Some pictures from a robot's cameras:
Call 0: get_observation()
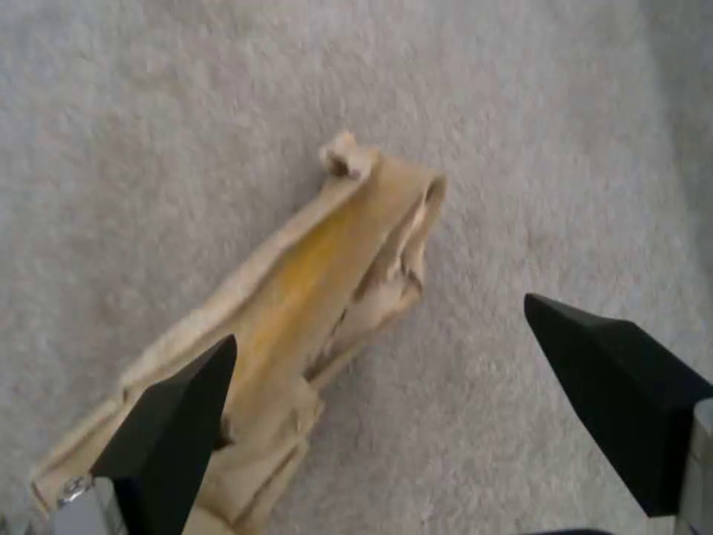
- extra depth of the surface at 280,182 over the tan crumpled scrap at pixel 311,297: 4.4 centimetres
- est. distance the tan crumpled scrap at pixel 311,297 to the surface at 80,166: 12.5 centimetres
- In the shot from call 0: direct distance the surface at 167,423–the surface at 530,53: 27.2 centimetres
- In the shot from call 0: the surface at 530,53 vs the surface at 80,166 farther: the surface at 530,53
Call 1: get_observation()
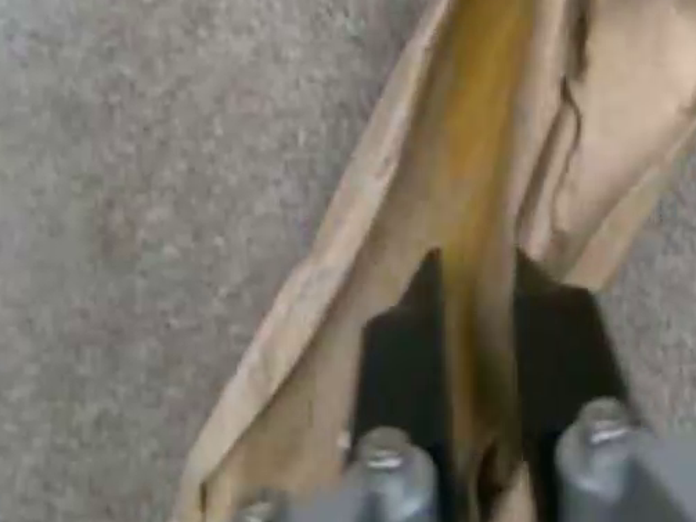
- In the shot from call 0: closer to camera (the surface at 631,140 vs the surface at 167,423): the surface at 167,423
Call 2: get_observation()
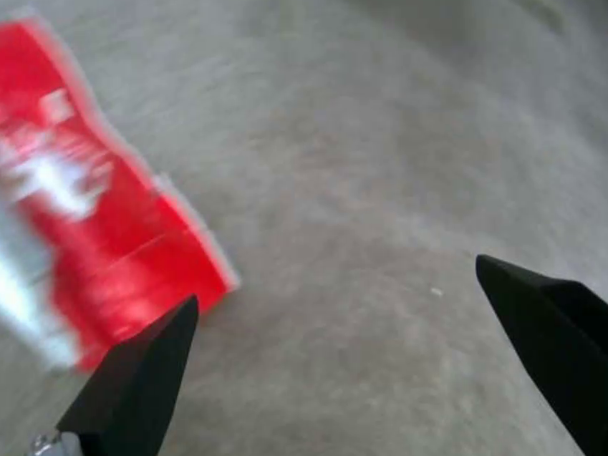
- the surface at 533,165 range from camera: 38.5 centimetres
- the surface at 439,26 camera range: 37.7 centimetres
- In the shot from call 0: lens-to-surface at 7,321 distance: 15.4 centimetres
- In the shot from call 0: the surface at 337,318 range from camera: 14.7 centimetres
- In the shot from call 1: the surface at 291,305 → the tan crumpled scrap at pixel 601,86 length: 7.5 centimetres
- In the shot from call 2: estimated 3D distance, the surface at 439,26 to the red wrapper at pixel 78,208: 36.6 centimetres
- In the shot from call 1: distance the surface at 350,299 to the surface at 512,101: 4.7 centimetres
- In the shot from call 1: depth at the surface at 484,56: 14.4 centimetres
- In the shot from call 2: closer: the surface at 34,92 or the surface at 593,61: the surface at 34,92
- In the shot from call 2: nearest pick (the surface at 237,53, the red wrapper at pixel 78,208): the red wrapper at pixel 78,208
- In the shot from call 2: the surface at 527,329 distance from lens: 9.9 centimetres
